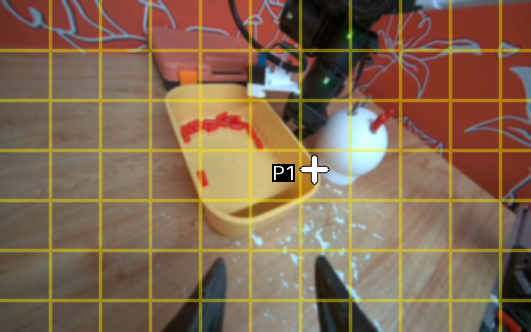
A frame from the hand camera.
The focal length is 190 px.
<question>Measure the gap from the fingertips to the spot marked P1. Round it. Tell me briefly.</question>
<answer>About 0.19 metres straight-line.</answer>
